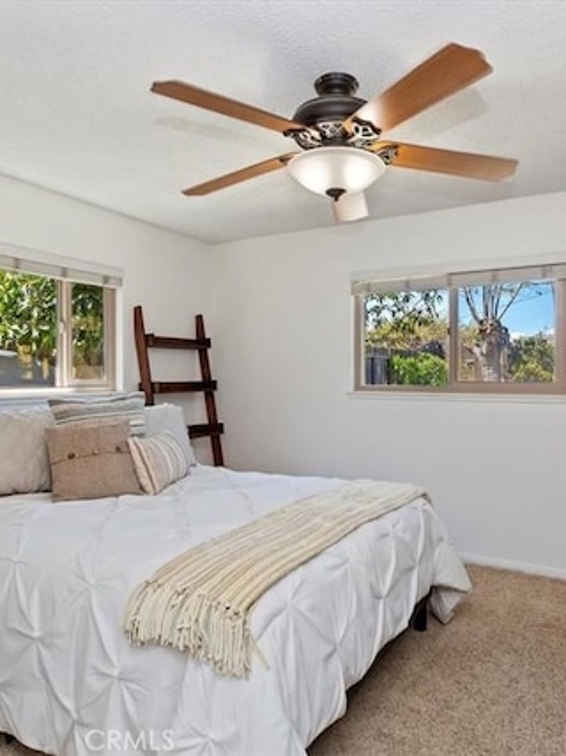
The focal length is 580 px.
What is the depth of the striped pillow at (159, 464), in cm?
274.0
